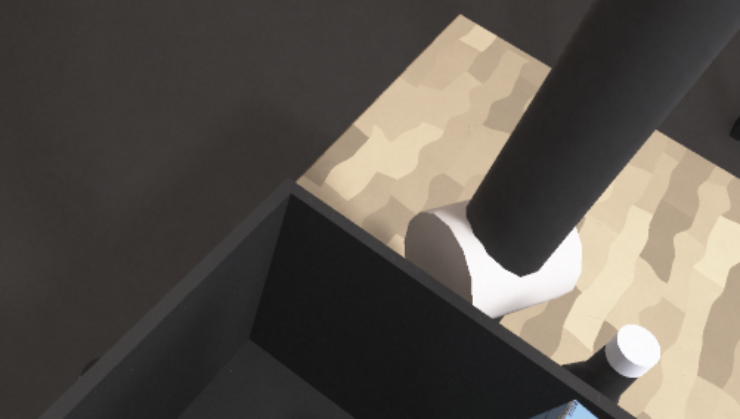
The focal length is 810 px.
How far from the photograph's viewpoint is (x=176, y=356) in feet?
1.803

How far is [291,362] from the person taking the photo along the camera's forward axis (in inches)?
27.76

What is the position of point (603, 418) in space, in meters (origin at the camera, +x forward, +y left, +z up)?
(0.521, -0.146, -0.131)

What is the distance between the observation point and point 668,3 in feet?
1.256

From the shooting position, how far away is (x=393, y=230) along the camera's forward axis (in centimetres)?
83.9

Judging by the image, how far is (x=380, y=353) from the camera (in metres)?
0.618

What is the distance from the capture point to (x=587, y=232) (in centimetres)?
90.5

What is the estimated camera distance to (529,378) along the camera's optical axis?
53.7 centimetres

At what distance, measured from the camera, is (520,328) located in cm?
80.7

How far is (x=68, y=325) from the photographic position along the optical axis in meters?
1.608
